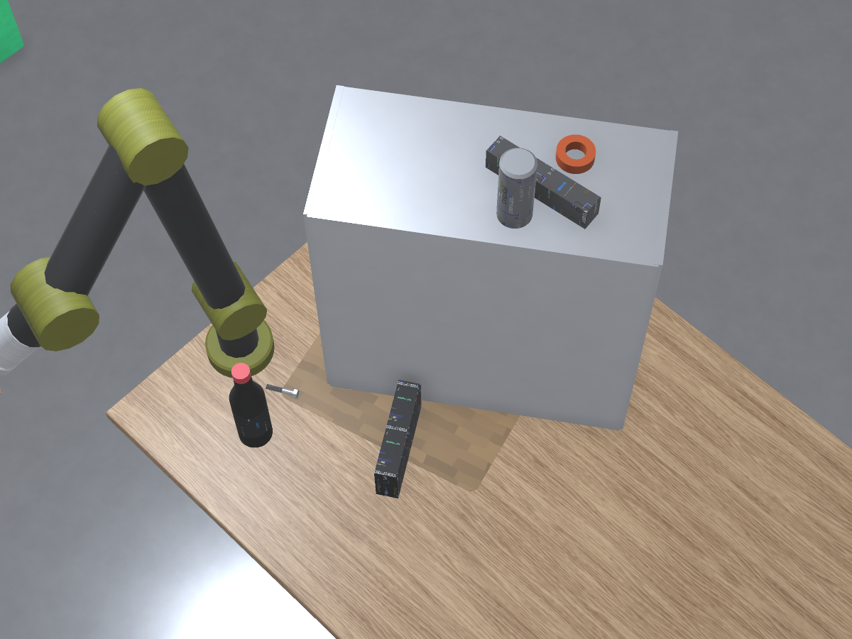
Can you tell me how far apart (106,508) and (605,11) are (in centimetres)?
194.2

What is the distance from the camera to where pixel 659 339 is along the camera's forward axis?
2.741m

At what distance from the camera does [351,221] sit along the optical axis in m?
2.218

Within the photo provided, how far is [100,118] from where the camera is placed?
6.917 feet

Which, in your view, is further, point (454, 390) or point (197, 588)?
point (197, 588)

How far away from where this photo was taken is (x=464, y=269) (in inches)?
89.53

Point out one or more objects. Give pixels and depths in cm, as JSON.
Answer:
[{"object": "bottle", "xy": [249, 408], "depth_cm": 251.5}]

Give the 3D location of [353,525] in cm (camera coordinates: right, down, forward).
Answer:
(-12.2, 34.9, 256.8)

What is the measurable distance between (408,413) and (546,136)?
56.0 centimetres

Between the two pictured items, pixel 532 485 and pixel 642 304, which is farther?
pixel 532 485

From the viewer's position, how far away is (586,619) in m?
2.484

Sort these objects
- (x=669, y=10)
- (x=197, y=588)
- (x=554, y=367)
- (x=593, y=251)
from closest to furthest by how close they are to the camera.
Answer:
(x=593, y=251)
(x=554, y=367)
(x=197, y=588)
(x=669, y=10)

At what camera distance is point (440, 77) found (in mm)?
4136

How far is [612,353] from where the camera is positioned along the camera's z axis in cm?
241.7

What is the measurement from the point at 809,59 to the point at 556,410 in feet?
6.382

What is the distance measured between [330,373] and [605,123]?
27.06 inches

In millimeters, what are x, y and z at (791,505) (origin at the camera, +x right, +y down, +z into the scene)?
(621, 317, 2579)

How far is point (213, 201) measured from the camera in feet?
12.935
